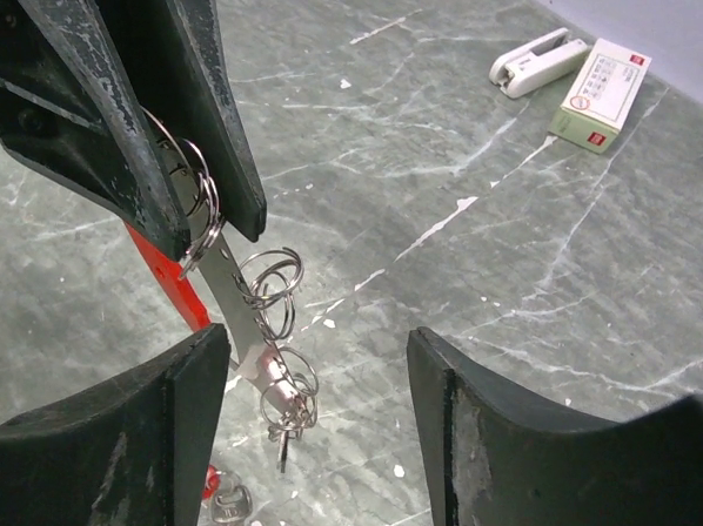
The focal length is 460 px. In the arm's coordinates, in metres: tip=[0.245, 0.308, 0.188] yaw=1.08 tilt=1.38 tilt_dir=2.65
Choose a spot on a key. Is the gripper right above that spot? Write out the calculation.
Key: at (231, 507)
Spot straight below the gripper: (325, 432)
Gap right in the picture ~ -0.058 m
Gap up in the picture ~ -0.046 m
Picture right, in the arm's axes = (cos(yaw), sin(yaw)) = (cos(1.08), sin(1.08)) = (0.471, 0.882)
Picture up, in the arm's axes = (-sin(yaw), cos(yaw)) = (-0.882, 0.471)
Move = gap right * picture right + gap up * picture up = -0.058 * (0.471, 0.882) + (-0.046) * (-0.882, 0.471) = (0.013, -0.073) m
Target = tip + move = (0.245, 0.308) + (0.013, -0.073) = (0.258, 0.235) m
Length of the move = sqrt(0.013**2 + (-0.073)**2) = 0.074 m
Lined up (within 0.02 m)? 0.074 >= 0.02, so no
